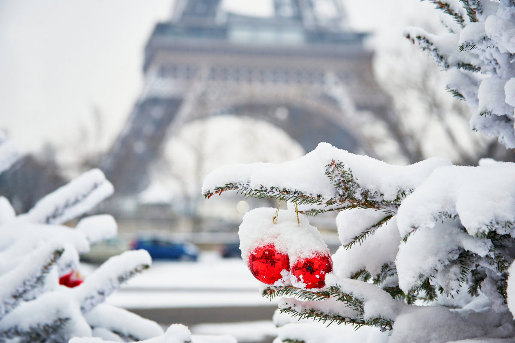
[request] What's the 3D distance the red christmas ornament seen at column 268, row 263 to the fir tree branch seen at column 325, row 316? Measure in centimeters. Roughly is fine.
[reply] 12 cm
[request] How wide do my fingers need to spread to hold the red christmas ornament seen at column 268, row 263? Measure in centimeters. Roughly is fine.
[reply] 6 cm
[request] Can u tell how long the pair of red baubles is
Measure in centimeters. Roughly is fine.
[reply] 12 cm
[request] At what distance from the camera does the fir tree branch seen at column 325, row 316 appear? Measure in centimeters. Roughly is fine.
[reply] 90 cm
